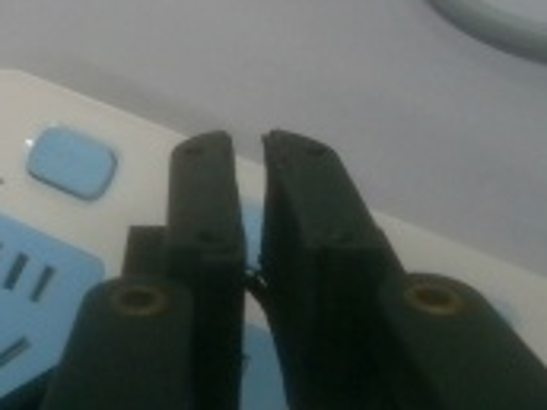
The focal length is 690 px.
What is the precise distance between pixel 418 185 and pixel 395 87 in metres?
0.027

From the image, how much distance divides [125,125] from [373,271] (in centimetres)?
8.4

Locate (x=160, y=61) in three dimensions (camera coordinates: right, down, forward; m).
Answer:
(-0.030, -0.038, 0.181)

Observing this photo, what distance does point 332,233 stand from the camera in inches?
3.06

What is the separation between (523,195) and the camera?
179 millimetres

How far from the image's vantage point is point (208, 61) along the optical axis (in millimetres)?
182

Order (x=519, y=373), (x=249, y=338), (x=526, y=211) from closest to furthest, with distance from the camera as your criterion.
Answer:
(x=519, y=373) → (x=249, y=338) → (x=526, y=211)

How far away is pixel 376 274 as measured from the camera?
0.077m

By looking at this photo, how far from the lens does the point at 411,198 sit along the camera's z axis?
177mm

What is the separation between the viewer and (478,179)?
17.9cm

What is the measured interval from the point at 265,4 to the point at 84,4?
0.050m

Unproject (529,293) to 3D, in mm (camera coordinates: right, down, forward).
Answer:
(49, 17, 143)

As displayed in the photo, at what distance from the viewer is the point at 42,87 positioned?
14.7cm

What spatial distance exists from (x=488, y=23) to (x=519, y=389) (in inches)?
5.63

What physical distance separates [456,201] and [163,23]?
8.9 centimetres

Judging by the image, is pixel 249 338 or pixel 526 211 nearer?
pixel 249 338

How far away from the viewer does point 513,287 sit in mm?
143

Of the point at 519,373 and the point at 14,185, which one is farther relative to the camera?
the point at 14,185

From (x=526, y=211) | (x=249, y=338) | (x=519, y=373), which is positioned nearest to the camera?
(x=519, y=373)

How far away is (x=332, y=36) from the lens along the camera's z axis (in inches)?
7.31

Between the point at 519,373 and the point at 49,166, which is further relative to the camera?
the point at 49,166

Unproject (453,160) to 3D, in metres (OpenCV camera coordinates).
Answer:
(0.044, -0.012, 0.180)
